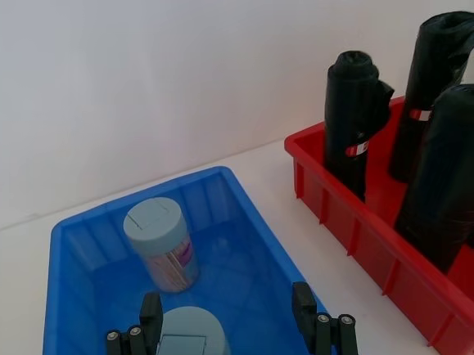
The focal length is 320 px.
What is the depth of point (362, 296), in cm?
27.3
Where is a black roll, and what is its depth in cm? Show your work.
Position in the image: (358, 97)
Opposite edges: (325, 119), (380, 128)
Span in the image = √((380 − 325)² + (128 − 119)²) = 56 px
Actual span ≈ 4.3 cm
Depth = focal length × actual span / span in the image = 320 × 4.3 / 56 = 24.6 cm
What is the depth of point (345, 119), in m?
0.252
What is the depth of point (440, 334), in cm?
22.0
